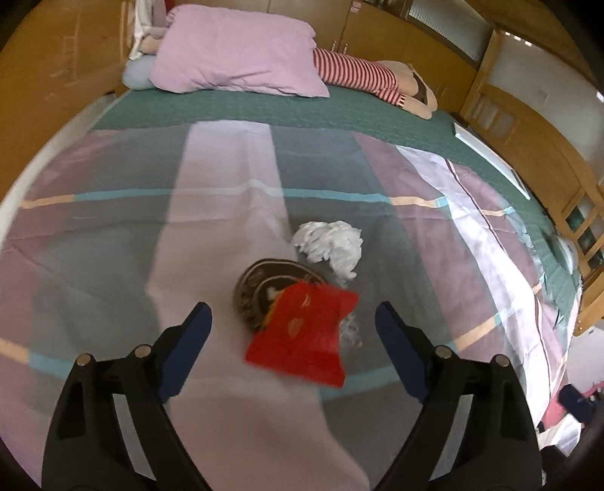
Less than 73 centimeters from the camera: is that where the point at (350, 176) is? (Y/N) Y
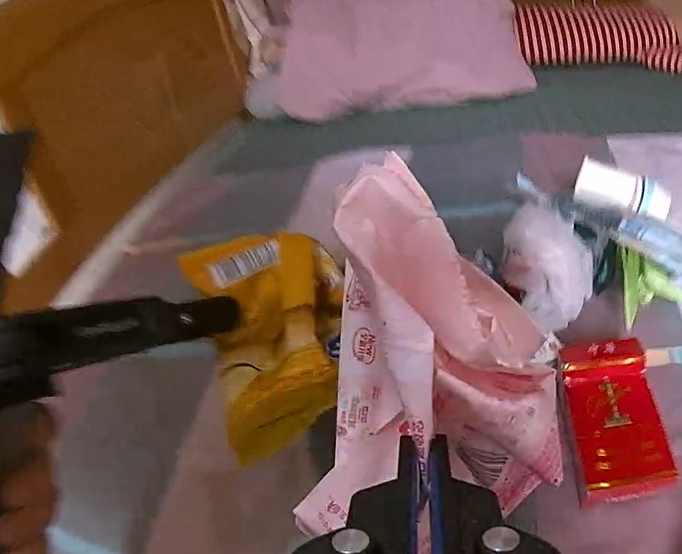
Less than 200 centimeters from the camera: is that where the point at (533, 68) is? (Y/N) Y
